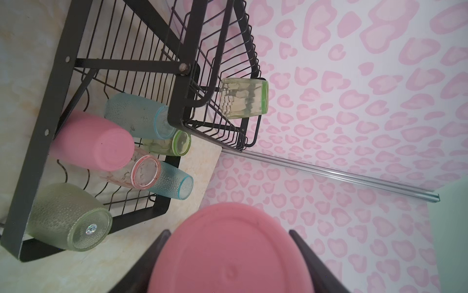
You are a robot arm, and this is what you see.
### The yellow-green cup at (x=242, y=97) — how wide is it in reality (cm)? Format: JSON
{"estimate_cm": 9.7}

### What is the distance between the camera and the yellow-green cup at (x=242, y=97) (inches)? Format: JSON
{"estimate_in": 12.8}

